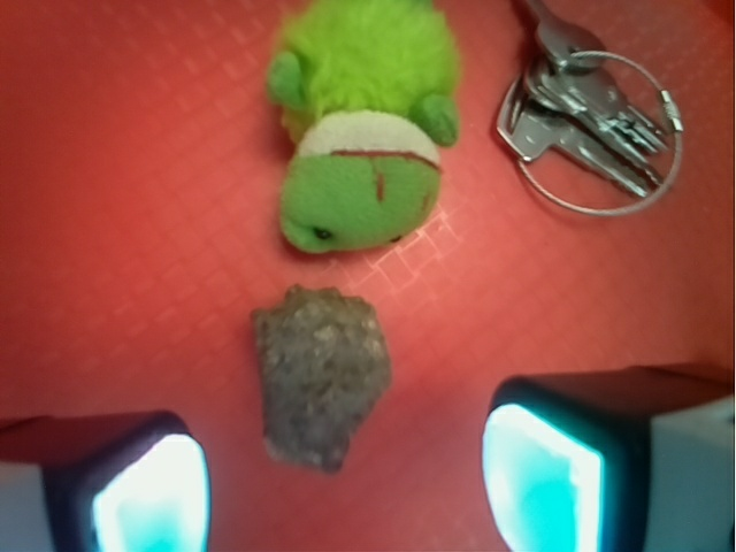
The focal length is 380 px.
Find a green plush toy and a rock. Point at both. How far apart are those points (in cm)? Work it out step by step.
Green plush toy: at (363, 71), depth: about 7.7 cm
Rock: at (323, 355), depth: about 8.0 cm
Gap in the image plane: about 6.0 cm
Depth gap = 8.0 - 7.7 = 0.3 cm
Distance = sqrt(gap in the image plane^2 + depth gap^2) = sqrt(6.0^2 + 0.3^2) = 6.0 cm
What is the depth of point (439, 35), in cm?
7.8
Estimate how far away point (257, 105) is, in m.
0.106
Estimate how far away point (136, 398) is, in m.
0.101
